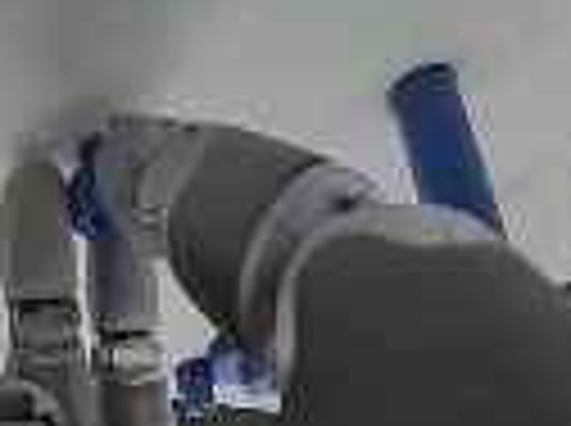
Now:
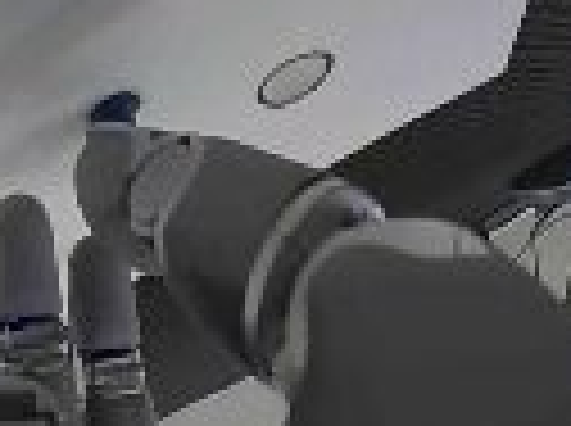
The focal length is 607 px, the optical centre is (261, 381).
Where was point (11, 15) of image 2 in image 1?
out of view
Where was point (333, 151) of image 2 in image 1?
out of view
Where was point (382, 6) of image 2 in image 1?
out of view
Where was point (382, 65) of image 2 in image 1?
out of view
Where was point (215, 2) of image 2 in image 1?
out of view
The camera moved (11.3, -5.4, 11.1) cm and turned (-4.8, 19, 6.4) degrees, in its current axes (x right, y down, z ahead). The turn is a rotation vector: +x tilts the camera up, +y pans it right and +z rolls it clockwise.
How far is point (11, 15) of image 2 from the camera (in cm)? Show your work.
In image 1: out of view, so can't triangulate
Estimated depth ≈ 9.4 cm
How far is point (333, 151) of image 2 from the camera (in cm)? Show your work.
In image 1: out of view, so can't triangulate
Estimated depth ≈ 23.7 cm
